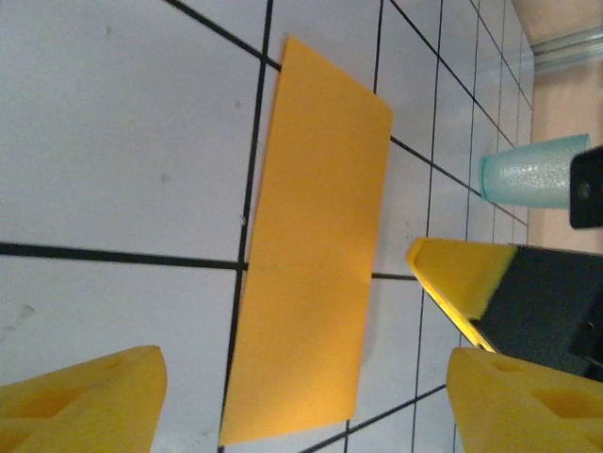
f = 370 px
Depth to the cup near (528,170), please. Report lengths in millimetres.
383 mm.
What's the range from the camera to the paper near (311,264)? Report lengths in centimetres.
20.7 cm.
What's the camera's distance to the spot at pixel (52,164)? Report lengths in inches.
4.5 in.
